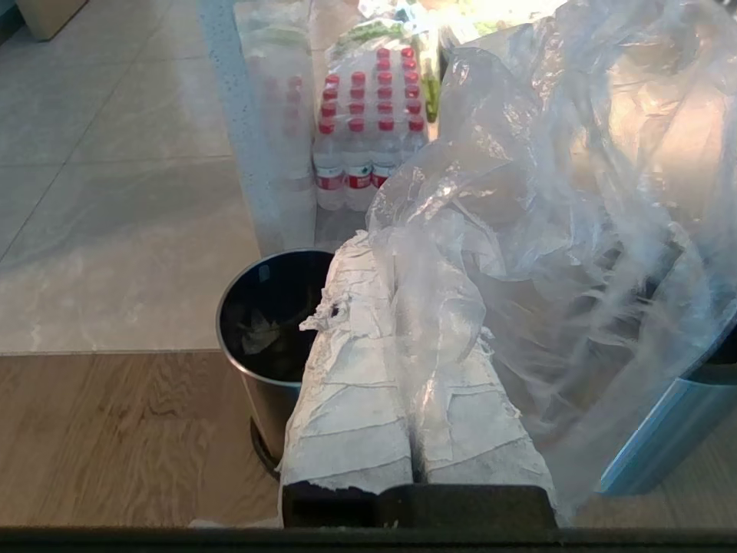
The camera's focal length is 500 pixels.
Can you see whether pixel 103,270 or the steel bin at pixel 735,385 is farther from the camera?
pixel 103,270
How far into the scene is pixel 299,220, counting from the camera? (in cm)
86.2 cm
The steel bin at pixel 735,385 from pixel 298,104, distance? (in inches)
28.8 in
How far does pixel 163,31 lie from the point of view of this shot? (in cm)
184.5 cm
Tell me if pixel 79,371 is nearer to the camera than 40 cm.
nope
